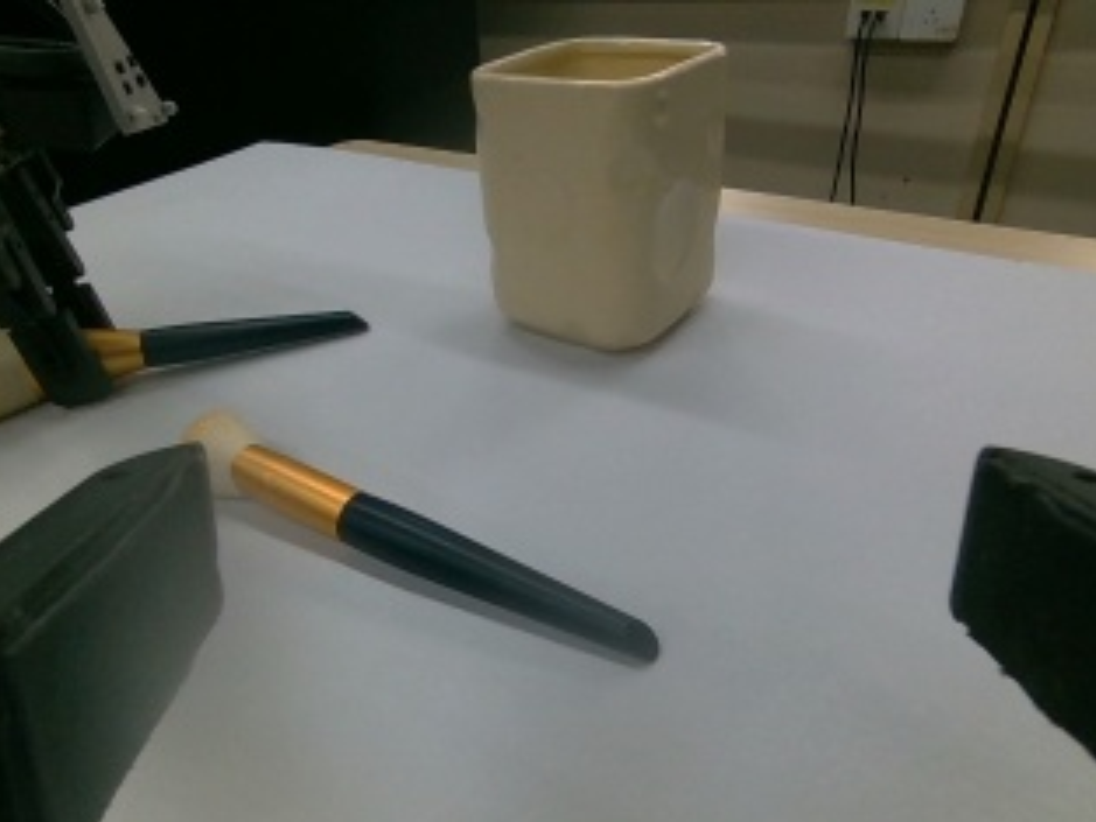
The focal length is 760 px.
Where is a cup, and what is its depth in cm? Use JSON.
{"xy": [600, 110], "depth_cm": 25.9}
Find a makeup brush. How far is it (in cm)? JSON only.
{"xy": [253, 470], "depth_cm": 24.4}
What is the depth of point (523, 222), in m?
0.30
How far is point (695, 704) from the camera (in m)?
0.18
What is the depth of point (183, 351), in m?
0.33
